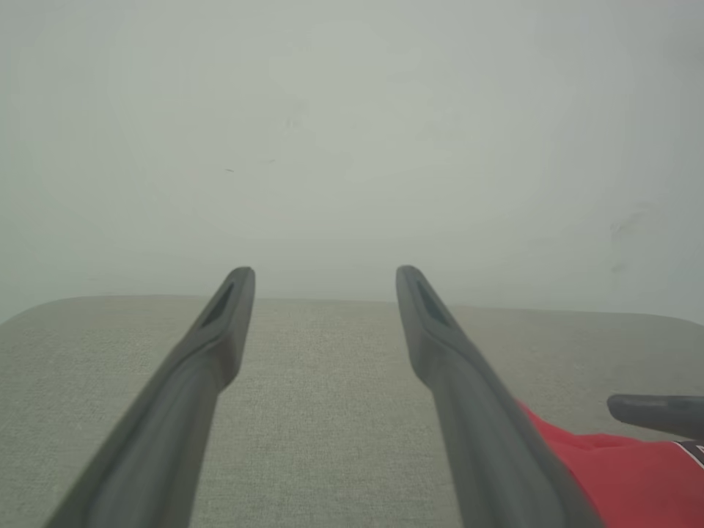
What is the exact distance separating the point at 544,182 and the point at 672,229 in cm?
35.5

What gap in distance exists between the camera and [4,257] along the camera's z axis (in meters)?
0.651

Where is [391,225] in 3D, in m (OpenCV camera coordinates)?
(0.079, -0.077, 0.715)

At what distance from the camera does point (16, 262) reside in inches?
25.87

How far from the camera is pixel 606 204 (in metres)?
0.760

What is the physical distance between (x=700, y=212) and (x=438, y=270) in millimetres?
612

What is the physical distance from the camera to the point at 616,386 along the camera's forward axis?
401 mm

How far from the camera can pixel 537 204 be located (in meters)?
0.739

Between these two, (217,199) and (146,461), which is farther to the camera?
(217,199)

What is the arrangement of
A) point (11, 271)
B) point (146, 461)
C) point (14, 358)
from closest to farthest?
point (146, 461), point (14, 358), point (11, 271)

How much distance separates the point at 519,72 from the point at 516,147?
132 mm

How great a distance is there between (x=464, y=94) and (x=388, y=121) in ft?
0.472

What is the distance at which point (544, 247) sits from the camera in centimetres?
78.1

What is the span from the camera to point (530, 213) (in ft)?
2.441

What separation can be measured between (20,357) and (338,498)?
35.9 cm

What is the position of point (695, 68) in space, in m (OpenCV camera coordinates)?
(0.663, -0.376, 0.665)

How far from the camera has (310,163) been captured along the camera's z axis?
649 millimetres

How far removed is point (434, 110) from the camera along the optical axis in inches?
25.21

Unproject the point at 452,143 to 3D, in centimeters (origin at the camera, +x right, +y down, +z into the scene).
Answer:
(18.7, -22.5, 66.8)

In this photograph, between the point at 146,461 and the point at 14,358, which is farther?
the point at 14,358

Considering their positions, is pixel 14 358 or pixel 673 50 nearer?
pixel 14 358

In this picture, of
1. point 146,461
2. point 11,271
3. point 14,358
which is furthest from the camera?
point 11,271

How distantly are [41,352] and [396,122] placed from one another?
0.606 meters
